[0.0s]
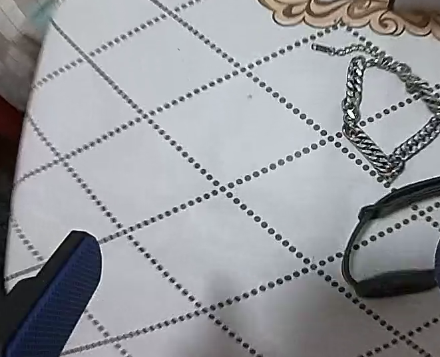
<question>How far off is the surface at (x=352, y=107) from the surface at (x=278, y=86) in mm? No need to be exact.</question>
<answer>43 millimeters.</answer>
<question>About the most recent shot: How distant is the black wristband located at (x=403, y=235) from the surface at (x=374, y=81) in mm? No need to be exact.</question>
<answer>86 millimeters.</answer>
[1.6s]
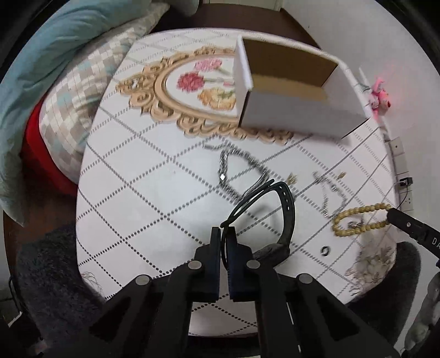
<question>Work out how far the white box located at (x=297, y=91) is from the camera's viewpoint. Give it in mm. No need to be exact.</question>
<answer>229 millimeters.</answer>
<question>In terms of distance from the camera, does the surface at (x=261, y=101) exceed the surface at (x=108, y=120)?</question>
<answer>No.</answer>
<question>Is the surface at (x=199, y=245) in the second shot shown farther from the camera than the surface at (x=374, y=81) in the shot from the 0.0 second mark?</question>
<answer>No.</answer>
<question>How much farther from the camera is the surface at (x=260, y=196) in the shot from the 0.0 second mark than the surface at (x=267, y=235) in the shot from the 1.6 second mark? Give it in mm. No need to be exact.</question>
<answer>32 millimeters.</answer>
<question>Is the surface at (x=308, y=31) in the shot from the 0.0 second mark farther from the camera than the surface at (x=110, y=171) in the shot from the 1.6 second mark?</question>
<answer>Yes.</answer>
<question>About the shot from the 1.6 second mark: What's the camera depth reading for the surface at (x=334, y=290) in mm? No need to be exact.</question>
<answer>173 millimeters.</answer>
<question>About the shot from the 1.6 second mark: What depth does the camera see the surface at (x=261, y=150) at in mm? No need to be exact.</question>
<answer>206 millimeters.</answer>
